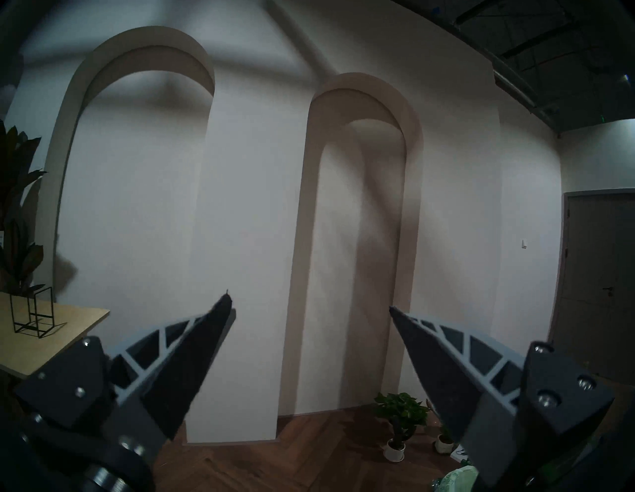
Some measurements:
Along the camera's viewing axis, point <447, 67> is 158.1 centimetres out.
The distance of point <114, 99> from point <185, 439> is about 189.6 centimetres.
Looking at point <302, 418> and point <231, 259>, the camera sits closer to point <231, 259>.
